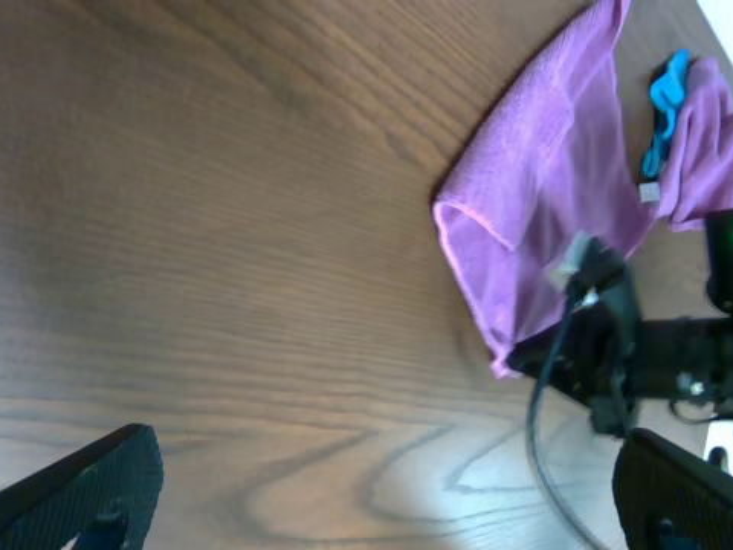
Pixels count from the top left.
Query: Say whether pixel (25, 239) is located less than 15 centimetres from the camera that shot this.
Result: no
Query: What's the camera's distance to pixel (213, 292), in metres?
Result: approximately 0.252 metres
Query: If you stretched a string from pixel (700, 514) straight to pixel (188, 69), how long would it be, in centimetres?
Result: approximately 24.5 centimetres
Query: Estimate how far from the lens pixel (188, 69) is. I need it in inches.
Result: approximately 9.1 inches
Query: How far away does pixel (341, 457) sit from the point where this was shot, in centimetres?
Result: approximately 32.0 centimetres
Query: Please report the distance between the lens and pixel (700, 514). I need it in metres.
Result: approximately 0.068 metres
